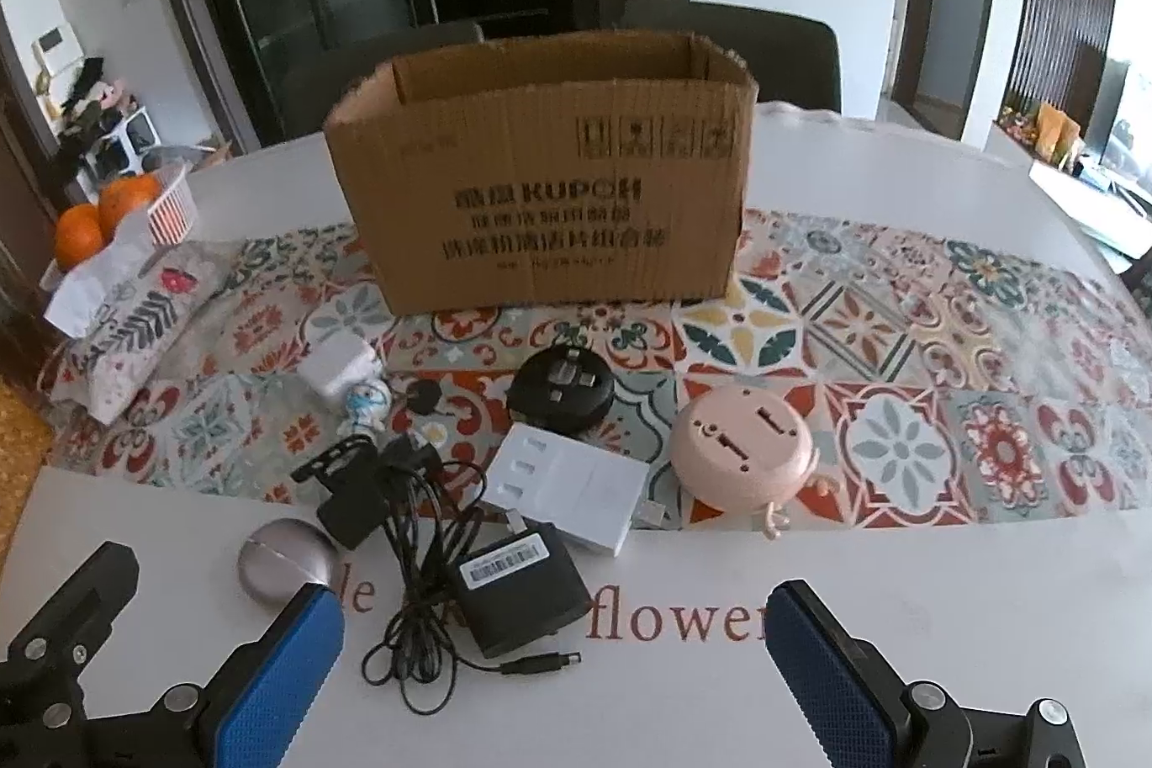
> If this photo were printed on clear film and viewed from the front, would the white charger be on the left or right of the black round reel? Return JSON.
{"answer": "left"}
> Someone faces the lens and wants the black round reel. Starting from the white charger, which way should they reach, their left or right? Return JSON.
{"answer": "left"}
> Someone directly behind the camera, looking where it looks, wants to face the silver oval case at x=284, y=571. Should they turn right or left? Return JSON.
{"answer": "left"}
